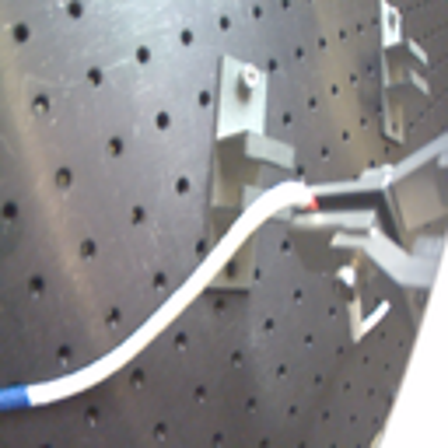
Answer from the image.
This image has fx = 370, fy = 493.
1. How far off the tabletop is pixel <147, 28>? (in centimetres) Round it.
0 cm
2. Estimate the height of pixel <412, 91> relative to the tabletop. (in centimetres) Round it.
2 cm
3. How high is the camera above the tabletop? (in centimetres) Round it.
15 cm
